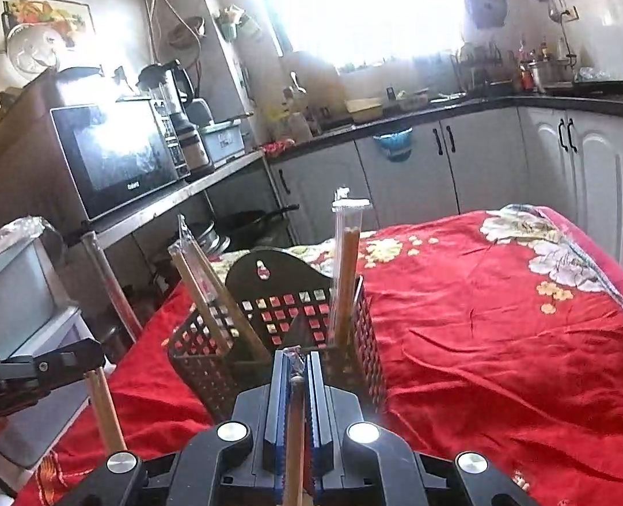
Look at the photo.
Q1. basket visible? Return a boolean.
A1. true

Q2. Depth difference? the spot at pixel (405, 23) vs. the spot at pixel (46, 57). Answer in a sentence.
A2. It's 102.2 cm farther away.

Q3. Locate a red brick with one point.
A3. I don't see the red brick anywhere in the frame.

